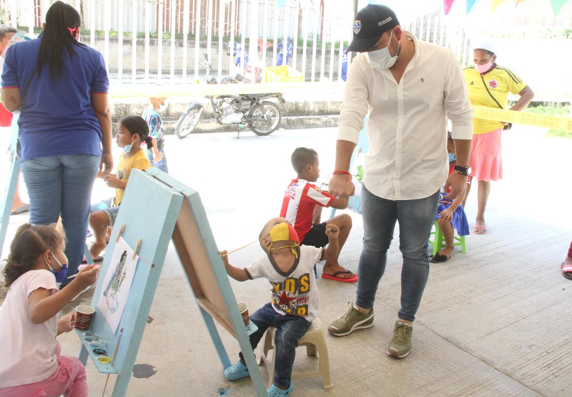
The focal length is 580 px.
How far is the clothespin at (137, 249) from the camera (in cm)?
224.8
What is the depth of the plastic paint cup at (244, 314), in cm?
258.2
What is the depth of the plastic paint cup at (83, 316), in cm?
248.0
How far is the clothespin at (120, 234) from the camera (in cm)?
250.0
